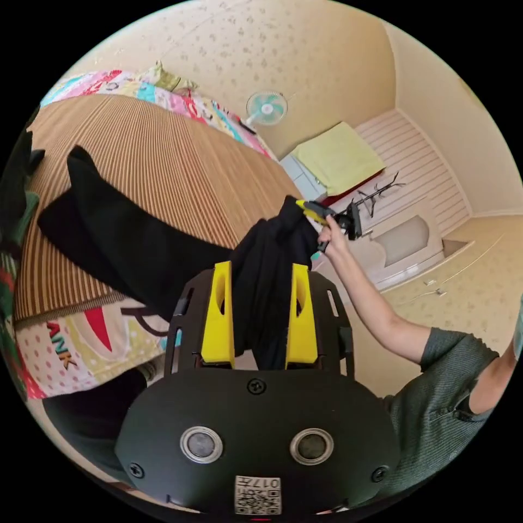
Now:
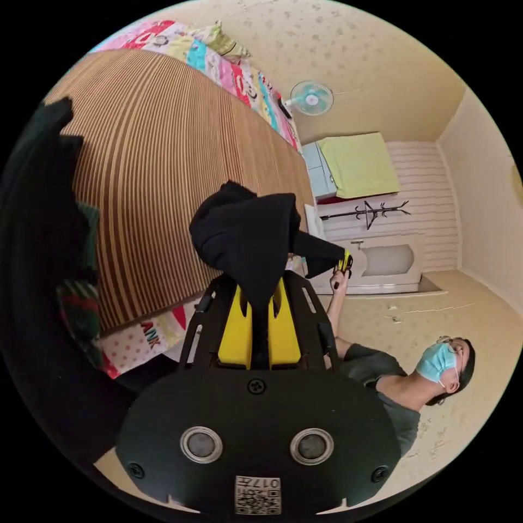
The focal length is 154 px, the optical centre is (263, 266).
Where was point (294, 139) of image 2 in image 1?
[264, 150]
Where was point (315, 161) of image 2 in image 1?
[296, 171]
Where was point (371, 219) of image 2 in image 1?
[371, 206]
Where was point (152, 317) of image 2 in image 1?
[58, 317]
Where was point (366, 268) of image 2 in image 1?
[386, 257]
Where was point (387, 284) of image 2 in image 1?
[411, 266]
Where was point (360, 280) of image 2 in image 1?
[385, 272]
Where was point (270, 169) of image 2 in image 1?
[241, 167]
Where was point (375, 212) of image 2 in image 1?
[372, 197]
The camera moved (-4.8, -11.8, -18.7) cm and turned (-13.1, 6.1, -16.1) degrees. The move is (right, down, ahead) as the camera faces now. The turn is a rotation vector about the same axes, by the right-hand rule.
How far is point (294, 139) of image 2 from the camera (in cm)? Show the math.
Match in image 1: (264, 150)
Lens distortion: too large to triangulate
Depth ≈ 108.9 cm
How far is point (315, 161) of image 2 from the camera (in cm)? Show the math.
Match in image 1: (296, 171)
Lens distortion: too large to triangulate
Depth ≈ 195.6 cm
